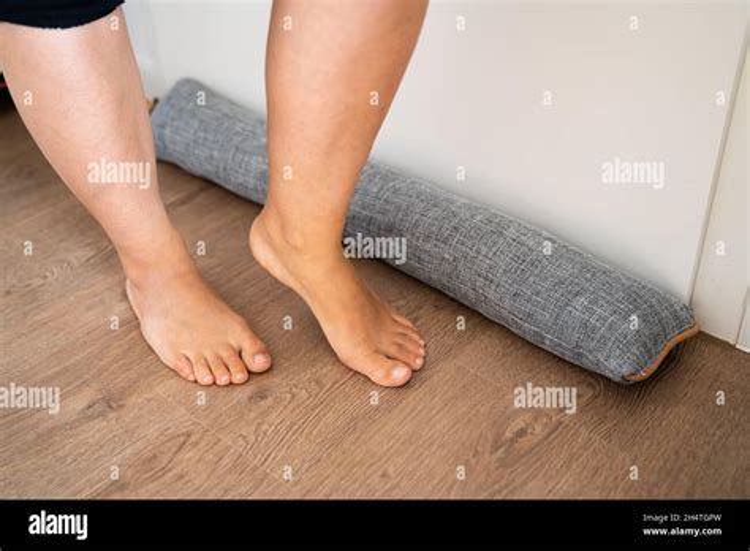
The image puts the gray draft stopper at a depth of 1.86 metres.
